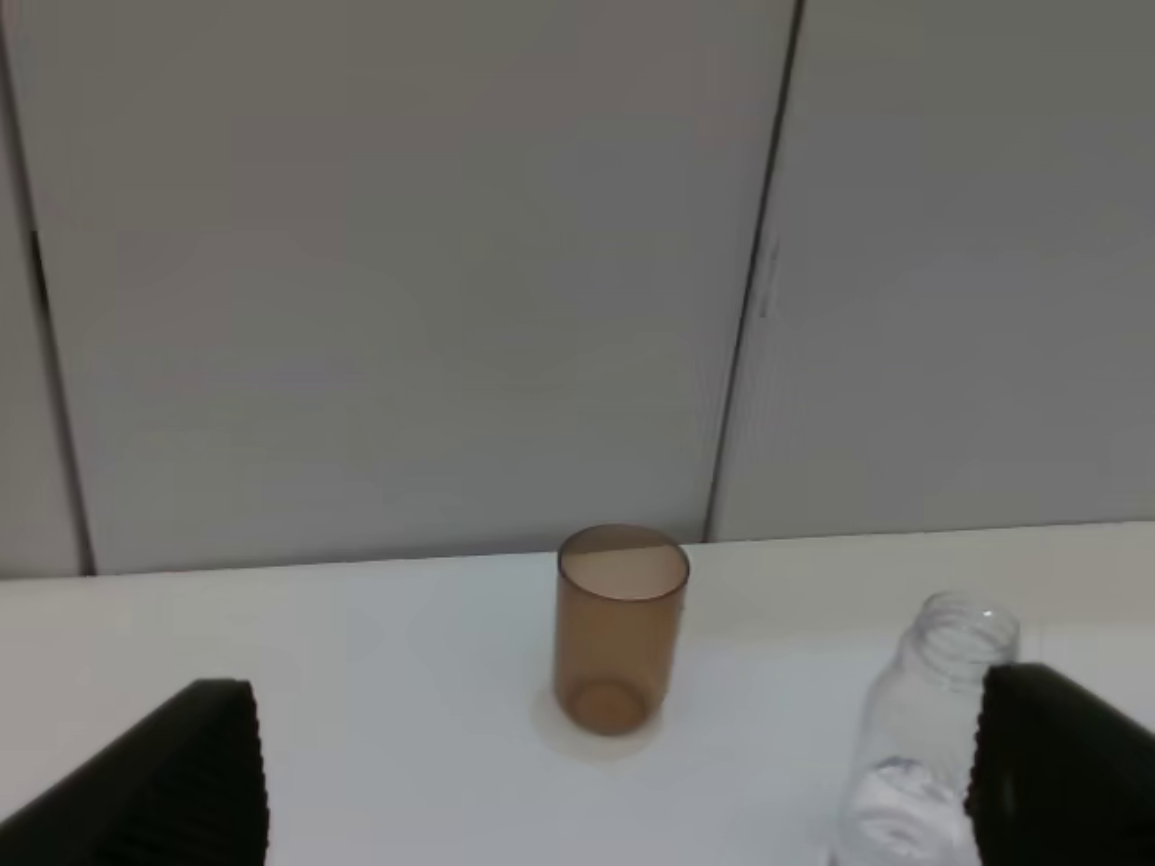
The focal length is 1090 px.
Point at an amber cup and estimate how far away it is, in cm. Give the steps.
Pixel: (621, 628)
Edges: (613, 735), (626, 525)
Size in the image = sqrt((626 - 613)^2 + (735 - 525)^2) = 210 px
Real size: about 11.0 cm
Depth = focal length * real size / size in the image = 1090 * 11.0 / 210 = 57.1 cm
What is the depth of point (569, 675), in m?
0.565
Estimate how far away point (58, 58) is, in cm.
51.0
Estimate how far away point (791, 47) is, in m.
0.574
